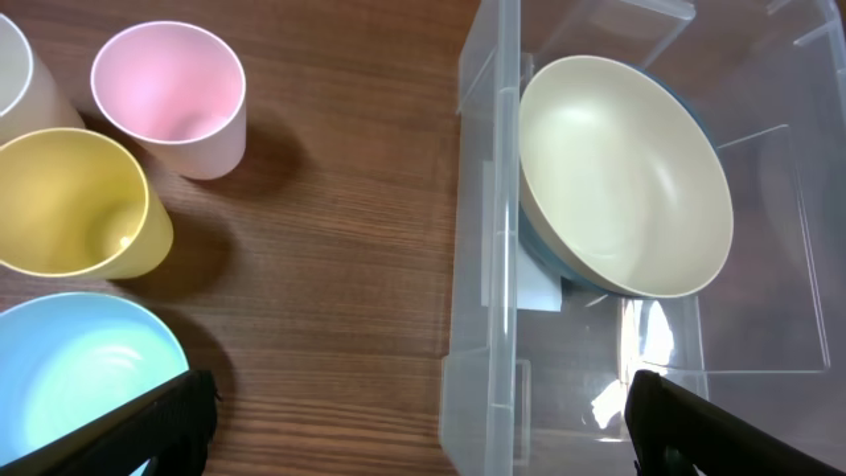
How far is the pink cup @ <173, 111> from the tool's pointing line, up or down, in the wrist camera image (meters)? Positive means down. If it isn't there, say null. -0.021
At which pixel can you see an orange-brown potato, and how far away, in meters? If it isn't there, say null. null
